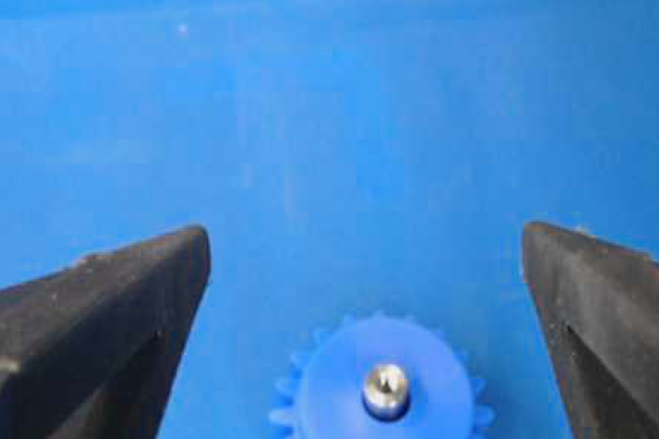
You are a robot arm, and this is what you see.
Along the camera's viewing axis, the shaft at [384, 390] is 26 centimetres out.
